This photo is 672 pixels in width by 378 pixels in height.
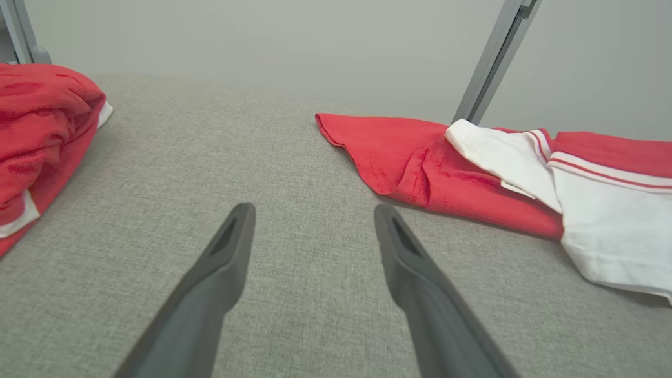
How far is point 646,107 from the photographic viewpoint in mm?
652

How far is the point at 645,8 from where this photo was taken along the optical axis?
55.1 centimetres

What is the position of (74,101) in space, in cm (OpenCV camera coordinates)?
(-17.0, -5.7, 19.6)

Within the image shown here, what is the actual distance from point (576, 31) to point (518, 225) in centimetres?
57.2

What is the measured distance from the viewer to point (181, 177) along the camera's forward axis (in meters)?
0.23

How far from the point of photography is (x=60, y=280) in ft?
0.51

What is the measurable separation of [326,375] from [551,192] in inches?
8.61

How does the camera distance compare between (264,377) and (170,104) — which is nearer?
(264,377)

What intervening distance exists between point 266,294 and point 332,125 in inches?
7.53

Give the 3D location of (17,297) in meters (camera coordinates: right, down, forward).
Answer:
(-0.157, 0.054, 0.144)

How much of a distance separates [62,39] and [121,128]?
671mm

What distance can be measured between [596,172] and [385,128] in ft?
0.59

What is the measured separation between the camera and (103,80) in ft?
1.19

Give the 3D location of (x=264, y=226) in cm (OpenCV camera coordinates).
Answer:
(-4.6, 2.5, 20.3)

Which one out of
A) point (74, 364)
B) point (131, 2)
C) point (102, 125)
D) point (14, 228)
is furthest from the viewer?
point (131, 2)

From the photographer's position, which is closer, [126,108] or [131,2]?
[126,108]

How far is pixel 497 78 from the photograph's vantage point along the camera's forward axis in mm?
657

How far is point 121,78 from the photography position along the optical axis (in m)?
0.37

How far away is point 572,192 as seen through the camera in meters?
0.25

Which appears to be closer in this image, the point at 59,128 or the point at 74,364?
the point at 74,364

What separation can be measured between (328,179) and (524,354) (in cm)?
16.6

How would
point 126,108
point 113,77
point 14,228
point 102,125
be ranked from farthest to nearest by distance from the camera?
point 113,77
point 126,108
point 102,125
point 14,228

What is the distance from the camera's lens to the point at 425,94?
675 millimetres
